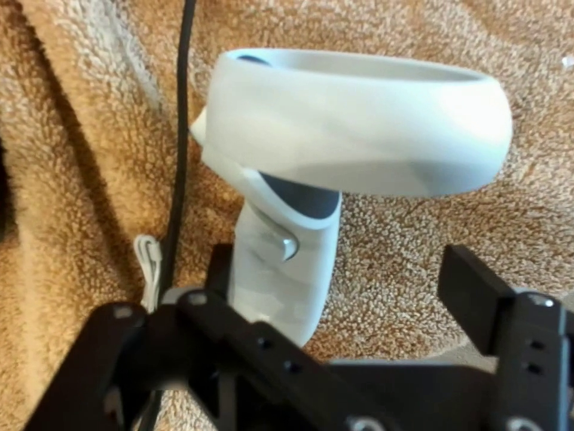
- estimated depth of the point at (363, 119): 114mm
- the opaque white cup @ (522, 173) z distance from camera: no opaque white cup visible
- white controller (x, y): (281, 258)
